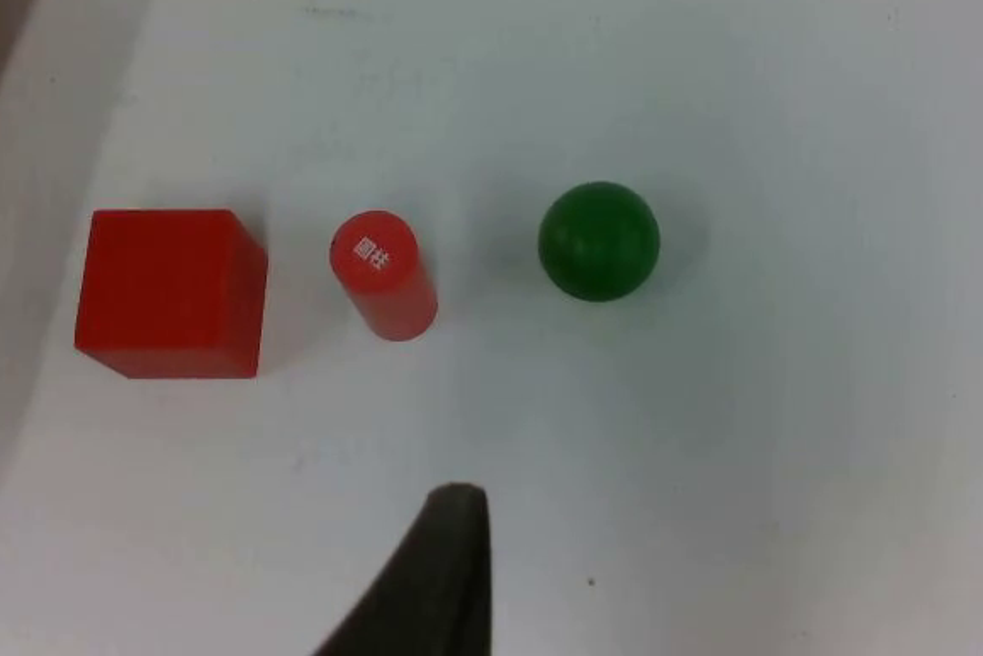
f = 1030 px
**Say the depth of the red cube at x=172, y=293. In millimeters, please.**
350 millimeters

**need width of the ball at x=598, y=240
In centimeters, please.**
4.4 centimeters

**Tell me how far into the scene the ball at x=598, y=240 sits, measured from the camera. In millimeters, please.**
364 millimeters

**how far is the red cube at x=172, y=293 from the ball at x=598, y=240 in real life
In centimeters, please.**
14.6 centimeters

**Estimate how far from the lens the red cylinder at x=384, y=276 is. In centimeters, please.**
33.7 centimeters

